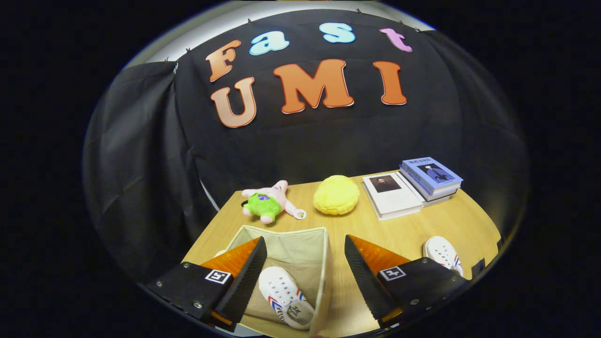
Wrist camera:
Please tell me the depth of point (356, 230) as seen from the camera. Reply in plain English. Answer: It's about 426 mm away.
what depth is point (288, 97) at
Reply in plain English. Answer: I'd say 658 mm.
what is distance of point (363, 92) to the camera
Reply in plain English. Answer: 604 mm, roughly.
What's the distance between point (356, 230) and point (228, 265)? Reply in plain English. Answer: About 422 mm, straight-line.
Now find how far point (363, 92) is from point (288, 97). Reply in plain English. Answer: Close to 363 mm.
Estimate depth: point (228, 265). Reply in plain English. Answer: Roughly 82 mm from the viewpoint.
